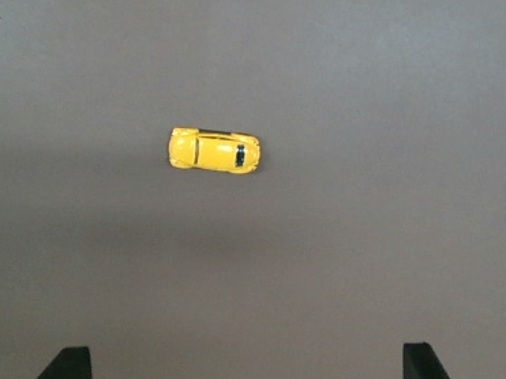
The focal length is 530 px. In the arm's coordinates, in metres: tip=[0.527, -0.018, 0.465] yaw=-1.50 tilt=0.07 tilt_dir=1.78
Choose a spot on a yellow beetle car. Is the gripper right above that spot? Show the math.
Yellow beetle car: pixel (216, 153)
Going straight down, the gripper lands at: (298, 162)
Offset right in the image: about -0.087 m
Offset up in the image: about 0.017 m
Image right, in the arm's axes = (cos(yaw), sin(yaw)) = (cos(-1.50), sin(-1.50)) = (0.071, -0.997)
Image up, in the arm's axes = (-sin(yaw), cos(yaw)) = (0.997, 0.071)
Move = offset right * image right + offset up * image up = -0.087 * (0.071, -0.997) + 0.017 * (0.997, 0.071) = (0.011, 0.088) m
New position = tip + move = (0.527, -0.018) + (0.011, 0.088) = (0.538, 0.070) m
Distance to move = sqrt(0.011^2 + 0.088^2) = 0.089 m
Lined up (within 0.02 m)? 0.089 >= 0.02, so no
